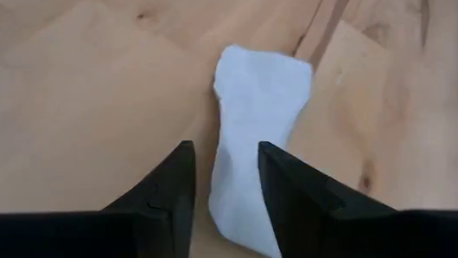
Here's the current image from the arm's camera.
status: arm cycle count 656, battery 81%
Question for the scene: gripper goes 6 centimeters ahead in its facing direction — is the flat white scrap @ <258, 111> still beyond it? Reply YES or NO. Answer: NO.
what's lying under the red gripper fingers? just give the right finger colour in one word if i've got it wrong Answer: black
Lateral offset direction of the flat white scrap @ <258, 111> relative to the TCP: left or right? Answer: right
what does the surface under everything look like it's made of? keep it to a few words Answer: wood, maybe plywood
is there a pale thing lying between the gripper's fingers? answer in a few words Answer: yes, there is
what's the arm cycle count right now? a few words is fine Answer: 656 cycles
